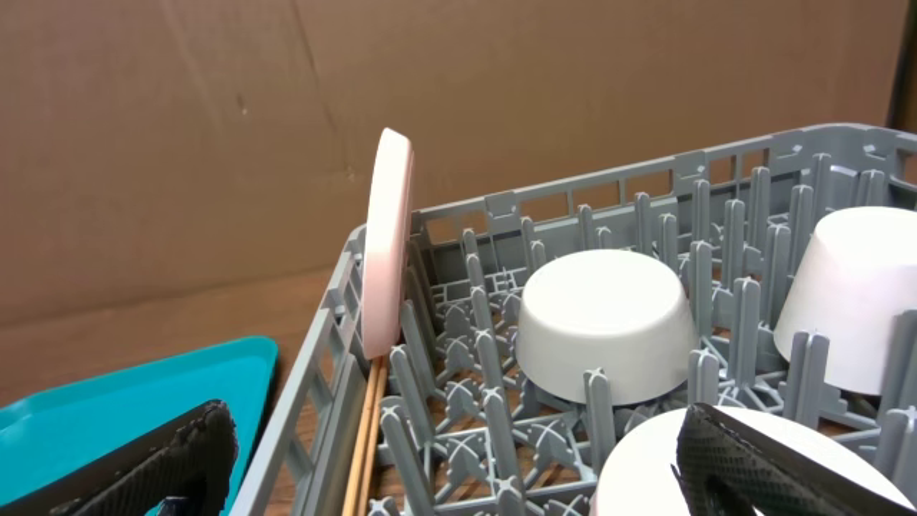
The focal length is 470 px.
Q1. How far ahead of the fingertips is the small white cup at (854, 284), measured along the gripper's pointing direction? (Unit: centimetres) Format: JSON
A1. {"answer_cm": 14.0}

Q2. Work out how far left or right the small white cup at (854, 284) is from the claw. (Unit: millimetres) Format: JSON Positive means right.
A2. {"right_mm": 206}

